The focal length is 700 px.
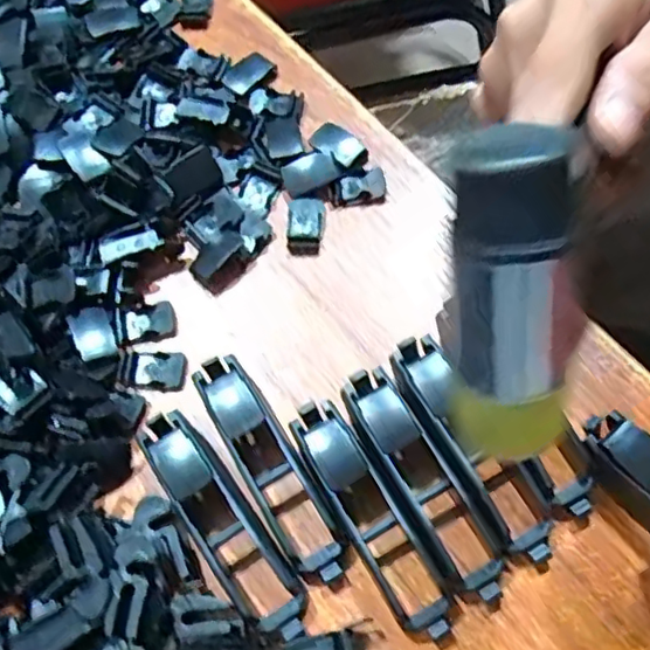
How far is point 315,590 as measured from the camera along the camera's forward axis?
0.656ft

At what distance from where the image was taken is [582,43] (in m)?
0.188

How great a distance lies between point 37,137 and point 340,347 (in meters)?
0.134

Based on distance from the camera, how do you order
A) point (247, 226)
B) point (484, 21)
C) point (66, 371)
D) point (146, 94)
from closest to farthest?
1. point (66, 371)
2. point (247, 226)
3. point (146, 94)
4. point (484, 21)

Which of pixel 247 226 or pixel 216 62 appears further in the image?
pixel 216 62

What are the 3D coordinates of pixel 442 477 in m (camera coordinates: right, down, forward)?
(0.037, 0.047, 0.210)

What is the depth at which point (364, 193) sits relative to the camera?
25.7cm

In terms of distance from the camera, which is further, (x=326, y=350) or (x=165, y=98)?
(x=165, y=98)

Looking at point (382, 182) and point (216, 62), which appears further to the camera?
point (216, 62)

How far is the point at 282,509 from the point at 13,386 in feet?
0.290

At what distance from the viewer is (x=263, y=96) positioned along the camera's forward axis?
0.918 ft

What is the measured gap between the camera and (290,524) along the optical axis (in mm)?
210

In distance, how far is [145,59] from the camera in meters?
0.286

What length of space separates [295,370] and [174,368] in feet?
0.126

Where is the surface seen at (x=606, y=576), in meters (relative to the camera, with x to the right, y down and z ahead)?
(0.082, 0.073, 0.191)

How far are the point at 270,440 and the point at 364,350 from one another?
41 millimetres

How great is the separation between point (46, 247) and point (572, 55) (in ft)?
0.566

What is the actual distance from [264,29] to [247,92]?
0.035m

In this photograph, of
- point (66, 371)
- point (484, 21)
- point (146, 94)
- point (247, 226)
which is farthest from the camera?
point (484, 21)

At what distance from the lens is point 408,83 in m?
0.806

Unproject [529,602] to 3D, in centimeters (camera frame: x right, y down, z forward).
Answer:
(5.9, 8.0, 19.1)

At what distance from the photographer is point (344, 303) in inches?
9.41

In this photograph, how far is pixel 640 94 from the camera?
7.54 inches
